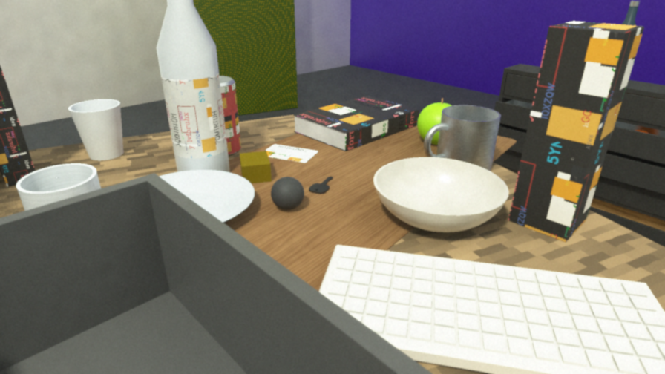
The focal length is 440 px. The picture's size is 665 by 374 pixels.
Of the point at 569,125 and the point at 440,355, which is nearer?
the point at 440,355

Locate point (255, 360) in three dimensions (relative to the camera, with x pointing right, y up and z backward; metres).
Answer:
(-0.055, -0.123, -0.311)

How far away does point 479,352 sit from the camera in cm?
33.8

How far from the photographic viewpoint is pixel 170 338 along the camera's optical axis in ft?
1.20

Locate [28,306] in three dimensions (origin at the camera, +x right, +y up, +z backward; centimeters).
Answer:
(-23.2, -9.1, -33.4)

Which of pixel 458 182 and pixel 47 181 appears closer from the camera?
pixel 47 181

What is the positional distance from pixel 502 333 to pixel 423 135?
0.46 metres

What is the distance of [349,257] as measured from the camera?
0.45 m

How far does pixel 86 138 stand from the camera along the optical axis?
2.276ft

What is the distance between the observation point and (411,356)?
34.6cm

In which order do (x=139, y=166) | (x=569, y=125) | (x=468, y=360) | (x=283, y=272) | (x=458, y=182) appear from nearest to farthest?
(x=283, y=272), (x=468, y=360), (x=569, y=125), (x=458, y=182), (x=139, y=166)

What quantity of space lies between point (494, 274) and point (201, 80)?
42.6cm

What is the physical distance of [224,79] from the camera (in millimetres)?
699

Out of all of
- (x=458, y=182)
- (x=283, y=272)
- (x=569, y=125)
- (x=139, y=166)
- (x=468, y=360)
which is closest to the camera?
(x=283, y=272)

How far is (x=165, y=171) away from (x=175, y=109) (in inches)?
5.05

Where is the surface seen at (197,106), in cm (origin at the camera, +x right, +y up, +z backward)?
(-18.0, 10.8, -58.6)

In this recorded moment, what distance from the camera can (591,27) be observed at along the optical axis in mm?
431

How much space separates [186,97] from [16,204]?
26.7 centimetres

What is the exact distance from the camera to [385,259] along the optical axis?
44.2 cm

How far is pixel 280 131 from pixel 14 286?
56.7 centimetres

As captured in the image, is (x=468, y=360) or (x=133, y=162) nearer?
(x=468, y=360)

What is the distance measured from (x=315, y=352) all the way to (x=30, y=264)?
23.3cm

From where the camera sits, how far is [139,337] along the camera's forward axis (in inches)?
14.42
